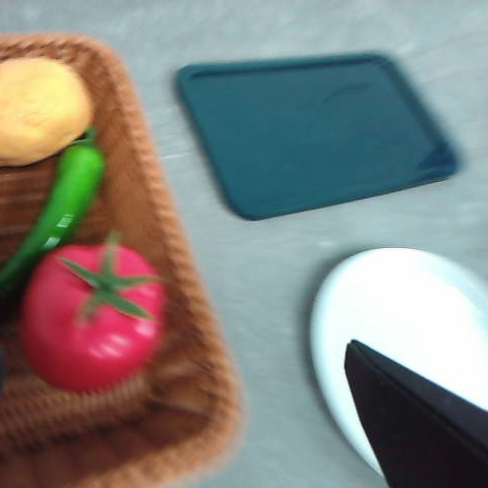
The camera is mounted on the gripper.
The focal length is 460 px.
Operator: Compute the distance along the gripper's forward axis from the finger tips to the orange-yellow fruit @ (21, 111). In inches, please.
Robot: Around 7.6 in to go.
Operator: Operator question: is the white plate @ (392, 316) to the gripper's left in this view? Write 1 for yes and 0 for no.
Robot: 0
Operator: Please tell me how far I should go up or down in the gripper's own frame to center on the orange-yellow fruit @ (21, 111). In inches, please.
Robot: You'd move 1.9 in up.
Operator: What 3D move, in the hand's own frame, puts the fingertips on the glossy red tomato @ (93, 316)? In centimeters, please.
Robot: Move the gripper 4.3 cm left, 4.4 cm down and 10.0 cm forward.
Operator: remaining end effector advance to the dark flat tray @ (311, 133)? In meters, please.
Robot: The dark flat tray @ (311, 133): 0.341 m.
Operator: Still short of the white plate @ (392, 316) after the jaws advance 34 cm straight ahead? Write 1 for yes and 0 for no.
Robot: 0
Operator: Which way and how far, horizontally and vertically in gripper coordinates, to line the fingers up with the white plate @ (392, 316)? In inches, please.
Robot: The sideways and vertical offset from the gripper's axis to the white plate @ (392, 316) is 6.7 in right and 4.4 in down.
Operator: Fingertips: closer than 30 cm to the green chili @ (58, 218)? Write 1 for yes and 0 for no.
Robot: 1
